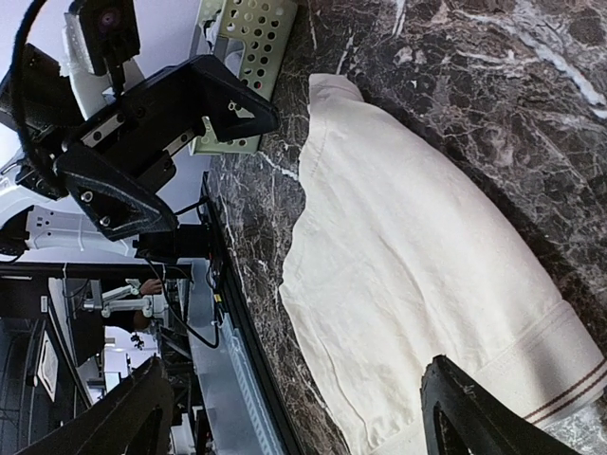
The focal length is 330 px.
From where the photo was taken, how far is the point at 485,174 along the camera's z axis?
0.127 metres

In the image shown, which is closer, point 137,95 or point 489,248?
point 489,248

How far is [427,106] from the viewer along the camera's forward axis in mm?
157

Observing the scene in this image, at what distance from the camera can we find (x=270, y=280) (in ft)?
1.151

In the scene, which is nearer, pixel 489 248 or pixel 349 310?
pixel 489 248

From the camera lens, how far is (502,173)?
0.119 meters

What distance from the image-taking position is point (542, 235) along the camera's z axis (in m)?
0.102

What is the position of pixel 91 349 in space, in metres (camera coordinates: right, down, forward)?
(-0.732, 0.439, 0.959)

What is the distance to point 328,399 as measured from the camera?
21.2 cm

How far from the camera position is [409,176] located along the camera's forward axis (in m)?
0.153

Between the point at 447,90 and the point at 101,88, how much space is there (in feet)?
0.674

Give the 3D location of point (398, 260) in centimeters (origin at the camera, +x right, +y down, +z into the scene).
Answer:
(5.5, 1.7, 16.6)

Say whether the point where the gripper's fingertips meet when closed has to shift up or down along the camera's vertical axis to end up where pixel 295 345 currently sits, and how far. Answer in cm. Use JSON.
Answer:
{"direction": "down", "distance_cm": 5.9}

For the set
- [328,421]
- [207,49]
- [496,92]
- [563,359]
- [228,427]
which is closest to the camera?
[563,359]

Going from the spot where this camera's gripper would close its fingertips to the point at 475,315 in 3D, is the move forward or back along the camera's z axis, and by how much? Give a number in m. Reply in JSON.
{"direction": "forward", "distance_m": 0.026}

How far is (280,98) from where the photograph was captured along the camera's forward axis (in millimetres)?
337

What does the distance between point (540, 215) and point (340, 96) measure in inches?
5.88

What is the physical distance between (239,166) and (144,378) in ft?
1.365

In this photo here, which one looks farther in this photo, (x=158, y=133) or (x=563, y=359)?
(x=158, y=133)

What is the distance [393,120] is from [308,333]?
17.2 centimetres

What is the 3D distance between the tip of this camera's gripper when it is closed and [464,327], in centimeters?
8.1

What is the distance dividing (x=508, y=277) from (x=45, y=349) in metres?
6.125

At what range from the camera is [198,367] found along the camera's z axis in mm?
819

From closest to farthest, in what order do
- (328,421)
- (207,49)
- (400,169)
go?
(400,169) < (328,421) < (207,49)

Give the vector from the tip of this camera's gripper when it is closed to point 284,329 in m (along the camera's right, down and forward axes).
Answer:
(-0.011, 0.050, 0.222)

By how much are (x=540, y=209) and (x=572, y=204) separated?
14mm

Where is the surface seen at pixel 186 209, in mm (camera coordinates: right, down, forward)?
(-260, -45, 752)
